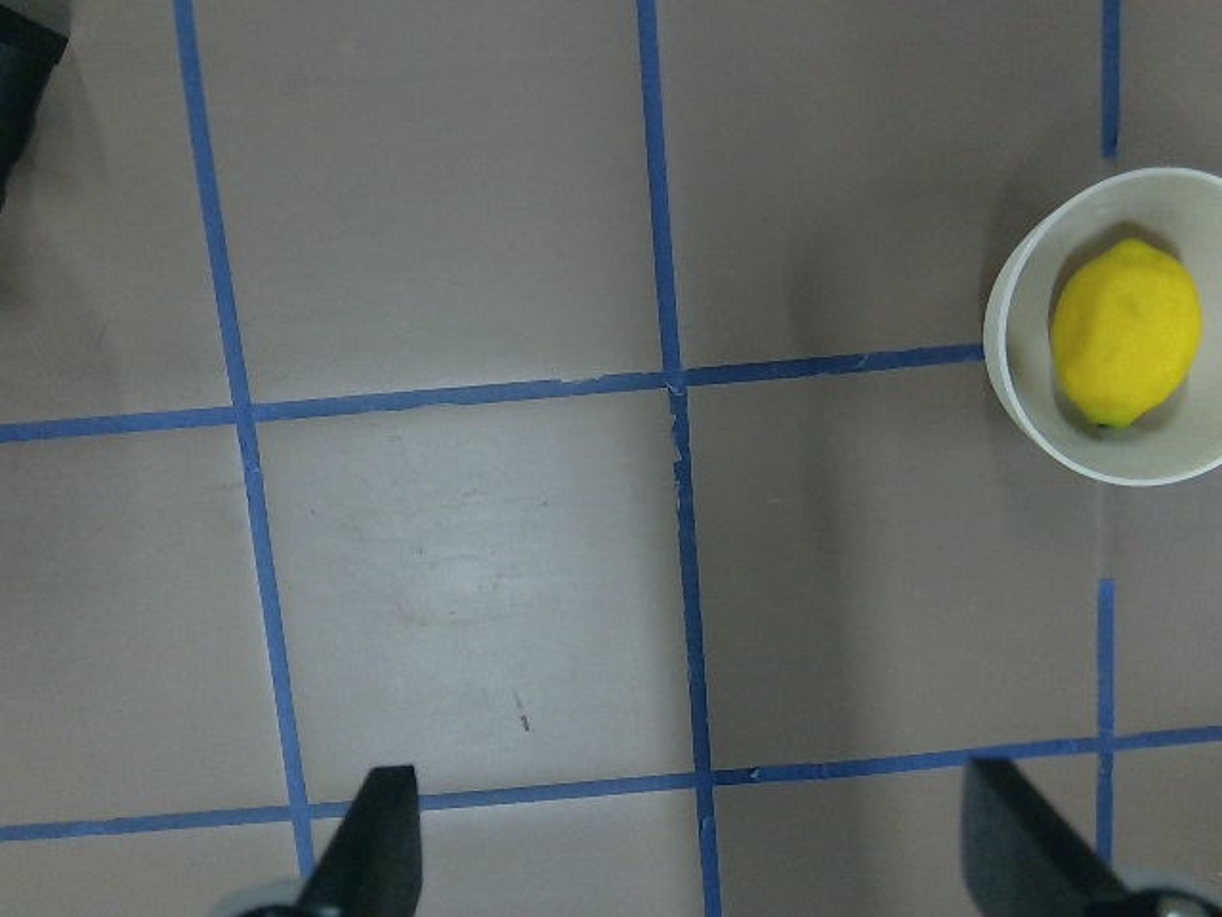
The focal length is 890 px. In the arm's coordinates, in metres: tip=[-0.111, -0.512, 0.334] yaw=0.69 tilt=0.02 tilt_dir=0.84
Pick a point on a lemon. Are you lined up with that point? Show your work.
Lemon: at (1127, 319)
Spot straight below the gripper: (630, 498)
Gap right in the image ≈ 0.241 m
Gap up in the image ≈ 0.091 m
Image right, in the arm's axes = (cos(yaw), sin(yaw)) = (cos(0.69), sin(0.69)) = (0.771, 0.637)
Image up, in the arm's axes = (-sin(yaw), cos(yaw)) = (-0.637, 0.771)
Move = gap right · image right + gap up · image up = 0.241 · (0.771, 0.637) + 0.091 · (-0.637, 0.771) = (0.128, 0.224) m
Target = tip + move = (-0.111, -0.512) + (0.128, 0.224) = (0.017, -0.288) m
Length of the move = √(0.128² + 0.224²) = 0.258 m
Lined up (within 0.02 m)? 0.258 ≥ 0.02, so no
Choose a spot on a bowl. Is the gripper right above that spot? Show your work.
Bowl: at (1169, 209)
Spot straight below the gripper: (630, 498)
Gap right in the image ≈ 0.271 m
Gap up in the image ≈ 0.146 m
Image right, in the arm's axes = (cos(yaw), sin(yaw)) = (cos(0.69), sin(0.69)) = (0.771, 0.637)
Image up, in the arm's axes = (-sin(yaw), cos(yaw)) = (-0.637, 0.771)
Move = gap right · image right + gap up · image up = 0.271 · (0.771, 0.637) + 0.146 · (-0.637, 0.771) = (0.116, 0.285) m
Target = tip + move = (-0.111, -0.512) + (0.116, 0.285) = (0.005, -0.227) m
Length of the move = √(0.116² + 0.285²) = 0.308 m
Lined up (within 0.02 m)? 0.308 ≥ 0.02, so no
